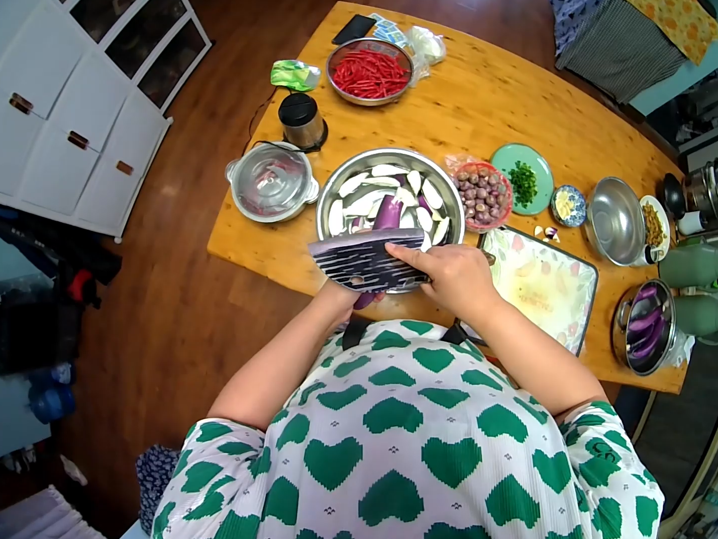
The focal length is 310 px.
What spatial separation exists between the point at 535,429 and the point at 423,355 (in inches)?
6.41

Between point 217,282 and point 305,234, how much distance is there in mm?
970

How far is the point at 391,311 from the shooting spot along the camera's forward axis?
690mm

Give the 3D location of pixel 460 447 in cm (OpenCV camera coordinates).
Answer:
(7.9, 14.4, 21.1)

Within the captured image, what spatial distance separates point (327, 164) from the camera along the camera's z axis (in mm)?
718

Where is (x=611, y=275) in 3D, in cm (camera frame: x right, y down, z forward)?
(75.4, 3.2, 70.6)

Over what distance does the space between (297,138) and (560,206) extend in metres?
0.70

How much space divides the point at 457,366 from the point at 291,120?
1.861ft

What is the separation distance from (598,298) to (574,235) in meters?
0.20

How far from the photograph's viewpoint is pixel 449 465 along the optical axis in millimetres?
200

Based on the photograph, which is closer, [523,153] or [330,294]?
[330,294]

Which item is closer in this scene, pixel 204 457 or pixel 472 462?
pixel 472 462

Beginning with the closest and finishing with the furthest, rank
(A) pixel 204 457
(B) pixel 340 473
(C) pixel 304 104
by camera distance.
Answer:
(B) pixel 340 473 < (A) pixel 204 457 < (C) pixel 304 104

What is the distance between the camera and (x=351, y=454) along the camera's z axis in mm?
204

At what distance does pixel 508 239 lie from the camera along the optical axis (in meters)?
0.69

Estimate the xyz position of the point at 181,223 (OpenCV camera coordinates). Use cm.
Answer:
(-95.5, -23.0, 145.8)

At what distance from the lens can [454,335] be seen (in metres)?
0.46

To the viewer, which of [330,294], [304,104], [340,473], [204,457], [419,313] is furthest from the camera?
[419,313]

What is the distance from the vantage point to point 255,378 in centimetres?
37.6

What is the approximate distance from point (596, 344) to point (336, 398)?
32.30 inches

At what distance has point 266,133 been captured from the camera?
734 millimetres

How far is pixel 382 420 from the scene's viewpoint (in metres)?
0.23

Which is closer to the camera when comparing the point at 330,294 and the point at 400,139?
the point at 330,294
